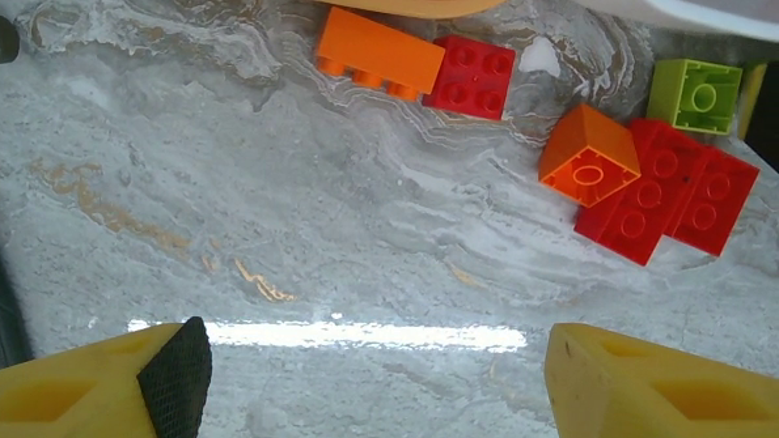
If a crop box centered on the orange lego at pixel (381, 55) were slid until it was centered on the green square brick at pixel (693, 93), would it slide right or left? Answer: right
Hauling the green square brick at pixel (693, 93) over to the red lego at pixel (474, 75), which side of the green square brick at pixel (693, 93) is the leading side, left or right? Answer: left
